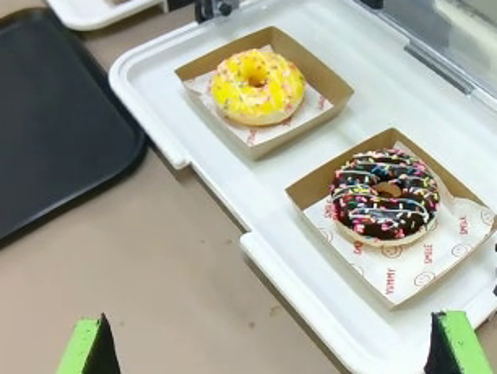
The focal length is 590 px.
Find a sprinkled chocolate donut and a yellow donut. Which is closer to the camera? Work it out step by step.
Sprinkled chocolate donut: pixel (382, 191), depth ≈ 50.2 cm
Yellow donut: pixel (255, 88), depth ≈ 58.0 cm
Comparison: 50.2 < 58.0
Closer to the camera: sprinkled chocolate donut
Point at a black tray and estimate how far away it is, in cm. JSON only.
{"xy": [7, 122], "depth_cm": 58.6}
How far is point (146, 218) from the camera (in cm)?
51.2
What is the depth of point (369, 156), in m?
0.516
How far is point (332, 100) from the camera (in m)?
0.600
